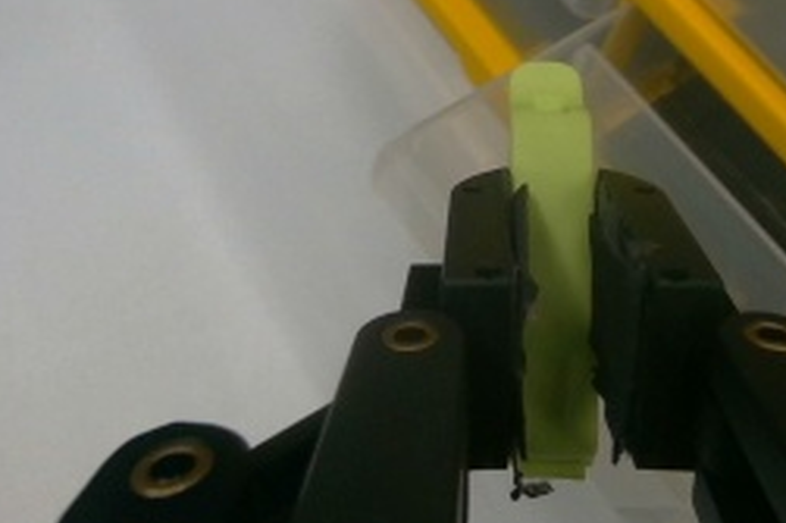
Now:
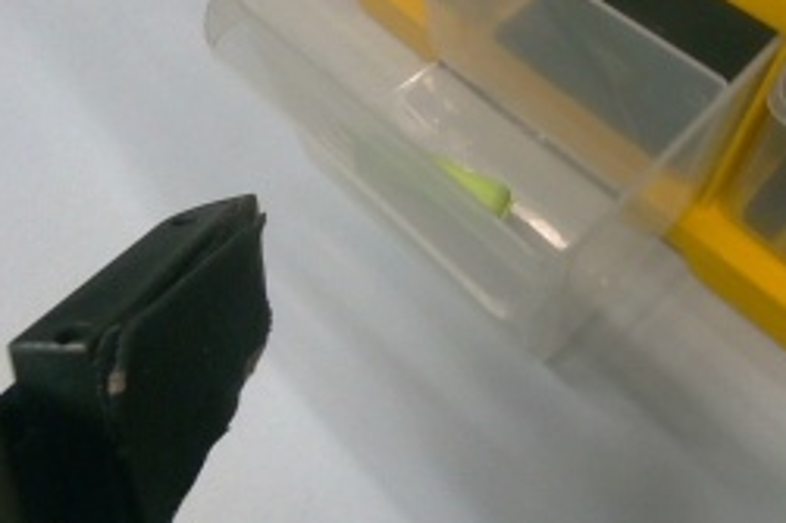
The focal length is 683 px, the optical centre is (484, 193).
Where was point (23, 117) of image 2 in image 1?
[113, 125]
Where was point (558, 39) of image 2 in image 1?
[689, 218]
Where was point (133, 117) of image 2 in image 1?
[224, 147]
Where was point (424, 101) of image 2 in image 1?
hidden
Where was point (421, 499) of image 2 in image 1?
out of view
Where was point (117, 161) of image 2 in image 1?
[205, 194]
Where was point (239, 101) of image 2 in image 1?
[332, 151]
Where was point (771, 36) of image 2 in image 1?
out of view
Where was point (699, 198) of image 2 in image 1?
hidden
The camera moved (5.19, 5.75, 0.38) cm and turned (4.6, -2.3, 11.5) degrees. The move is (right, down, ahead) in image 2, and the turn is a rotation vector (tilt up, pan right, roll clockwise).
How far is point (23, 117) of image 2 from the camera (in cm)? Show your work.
Same point in image 1: (113, 125)
Lens distortion: small
Without the rotation = (113, 125) rotated by (-4.6, 2.3, -11.5) degrees = (147, 251)
Parallax in y = 251 − 117 = 134 px
Pixels from centre = 251 − 193 = 58 px
Depth = (focal length × move down − pixels from centre × move ahead) ÷ parallax = (683 × 5.75 − 58 × 0.38) ÷ 134 = (3927.25 − 22.04) ÷ 134 = 3905.21 ÷ 134 = 29.1 cm
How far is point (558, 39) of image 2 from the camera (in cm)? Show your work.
Same point in image 1: (689, 218)
Lens distortion: small
Without the rotation = (689, 218) rotated by (-4.6, 2.3, -11.5) degrees = (726, 229)
Parallax in y = 229 − 39 = 190 px
Pixels from centre = 229 − 193 = 36 px
Depth = (focal length × move down − pixels from centre × move ahead) ÷ parallax = (683 × 5.75 − 36 × 0.38) ÷ 190 = (3927.25 − 13.68) ÷ 190 = 3913.57 ÷ 190 = 20.6 cm
